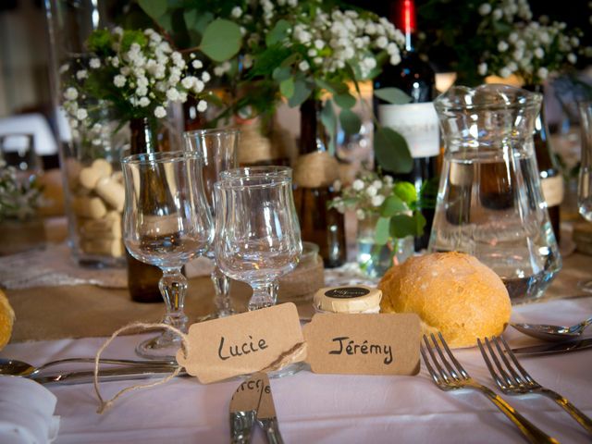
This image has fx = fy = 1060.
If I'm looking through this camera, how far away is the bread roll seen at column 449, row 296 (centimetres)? 78.4 centimetres.
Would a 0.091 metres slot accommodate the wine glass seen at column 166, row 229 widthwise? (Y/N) Y.
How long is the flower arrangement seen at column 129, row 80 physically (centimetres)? 12.0 centimetres.
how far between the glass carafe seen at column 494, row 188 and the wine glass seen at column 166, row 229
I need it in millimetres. 286 millimetres.
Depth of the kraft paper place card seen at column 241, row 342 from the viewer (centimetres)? 74.8 centimetres.
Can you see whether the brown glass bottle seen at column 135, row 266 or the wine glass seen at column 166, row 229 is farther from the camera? The brown glass bottle.
